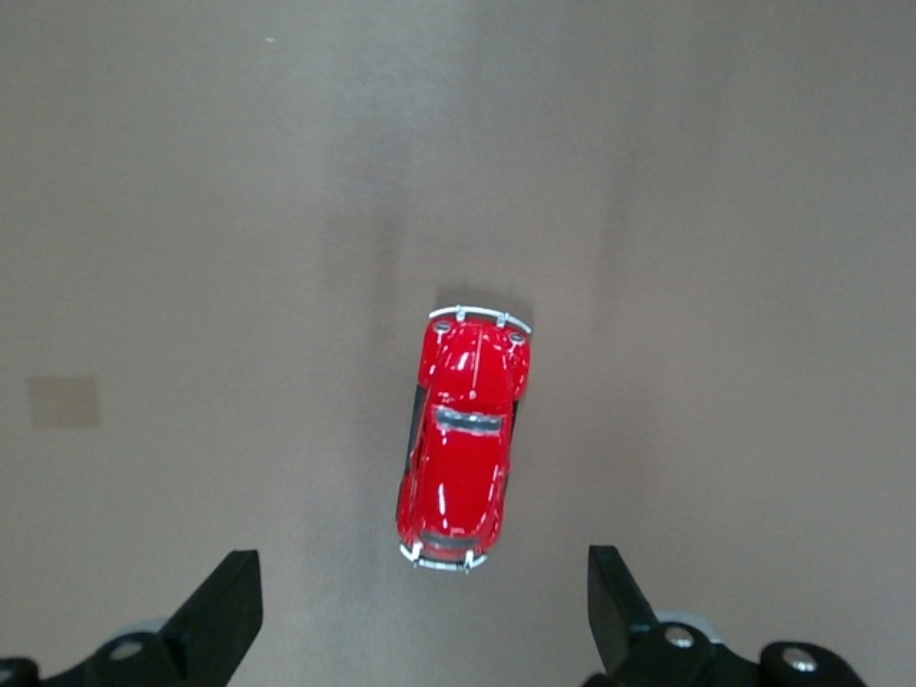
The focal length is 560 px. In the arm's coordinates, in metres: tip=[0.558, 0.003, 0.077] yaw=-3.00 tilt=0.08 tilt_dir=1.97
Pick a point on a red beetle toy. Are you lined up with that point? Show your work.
Red beetle toy: pixel (461, 440)
Spot straight below the gripper: (433, 483)
Offset right in the picture ~ 0.011 m
Offset up in the picture ~ 0.017 m
Picture right, in the arm's axes = (cos(yaw), sin(yaw)) = (cos(-3.00), sin(-3.00)) = (-0.990, -0.141)
Picture up, in the arm's axes = (-sin(yaw), cos(yaw)) = (0.141, -0.990)
Move = offset right * picture right + offset up * picture up = 0.011 * (-0.990, -0.141) + 0.017 * (0.141, -0.990) = (-0.008, -0.018) m
Goal = tip + move = (0.558, 0.003) + (-0.008, -0.018) = (0.550, -0.015) m
Length of the move = sqrt((-0.008)**2 + (-0.018)**2) = 0.01970 m
Lined up (within 0.02 m)? 0.01970 < 0.02, so yes
